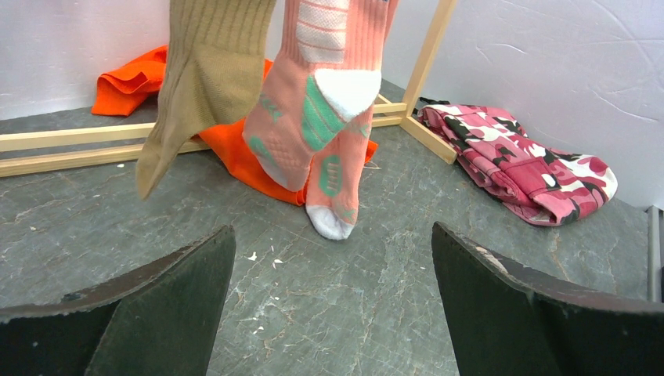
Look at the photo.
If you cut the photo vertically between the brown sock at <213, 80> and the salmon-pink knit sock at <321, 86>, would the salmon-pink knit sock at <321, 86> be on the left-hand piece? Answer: No
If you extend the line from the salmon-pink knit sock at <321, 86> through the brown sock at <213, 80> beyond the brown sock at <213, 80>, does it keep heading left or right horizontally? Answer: Left
